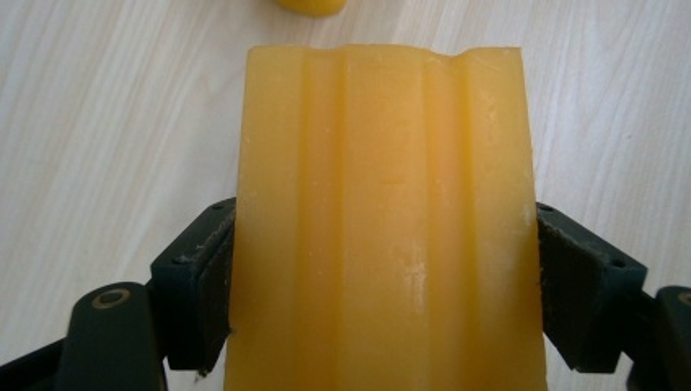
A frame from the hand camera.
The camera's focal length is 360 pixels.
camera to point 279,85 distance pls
8.1cm

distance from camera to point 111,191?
18.3cm

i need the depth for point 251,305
7.5cm

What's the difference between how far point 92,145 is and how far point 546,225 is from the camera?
10.8cm

